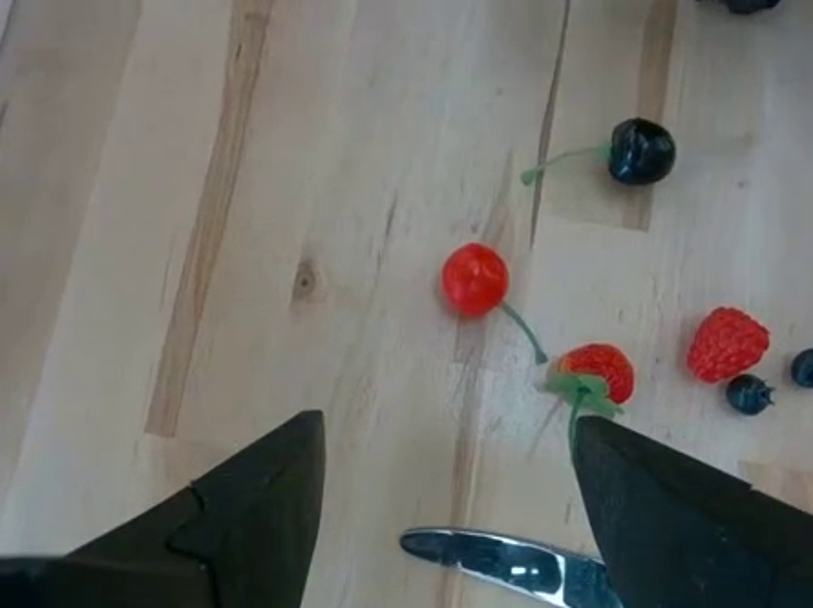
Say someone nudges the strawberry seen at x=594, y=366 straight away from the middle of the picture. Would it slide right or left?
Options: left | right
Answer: right
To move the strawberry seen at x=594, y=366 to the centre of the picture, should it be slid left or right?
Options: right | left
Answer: left
